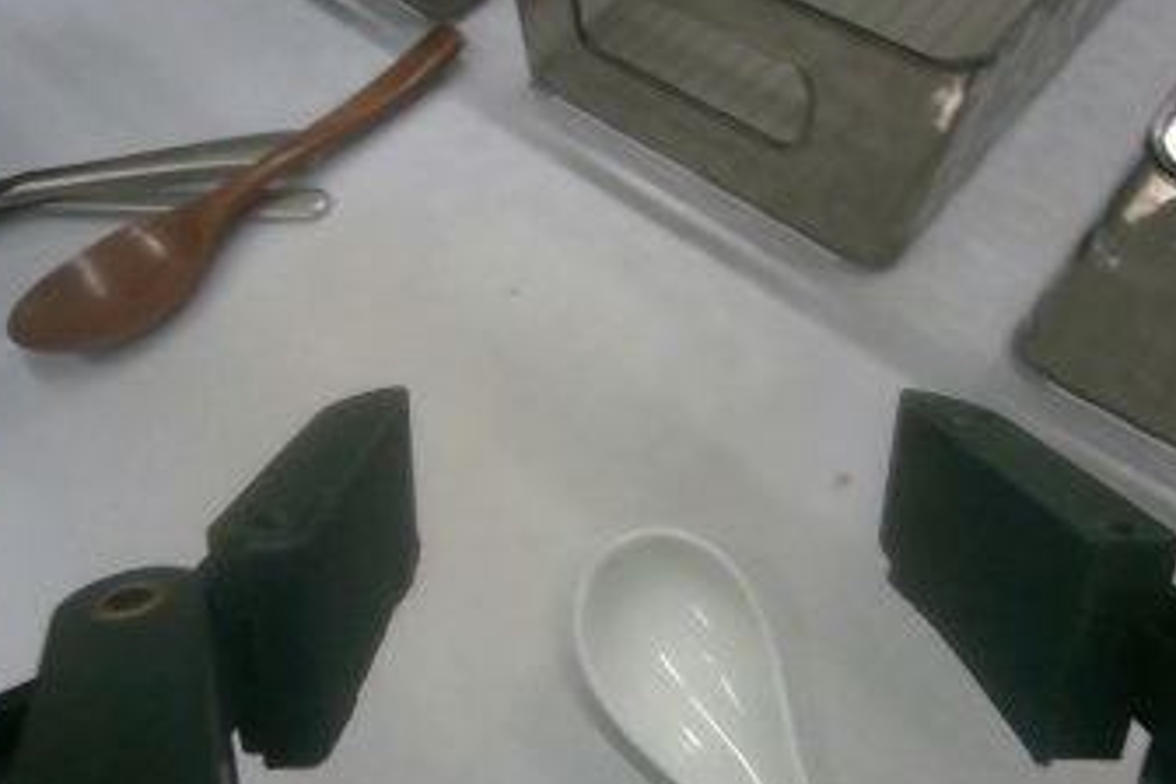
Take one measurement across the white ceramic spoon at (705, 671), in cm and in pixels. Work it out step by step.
Real size ~ 4.5 cm
Edge pixels: (594, 699), (774, 654)
Apparent size = sqrt((774 - 594)**2 + (699 - 654)**2) = 186 px
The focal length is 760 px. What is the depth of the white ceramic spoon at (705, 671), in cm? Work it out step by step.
Depth = focal length * real size / apparent size = 760 * 4.5 / 186 = 18.4 cm
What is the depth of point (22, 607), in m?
0.208
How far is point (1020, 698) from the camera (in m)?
0.074
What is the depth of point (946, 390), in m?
0.211
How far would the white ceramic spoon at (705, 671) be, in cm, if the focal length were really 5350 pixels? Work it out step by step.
Depth = focal length * real size / apparent size = 5350 * 4.5 / 186 = 129.4 cm
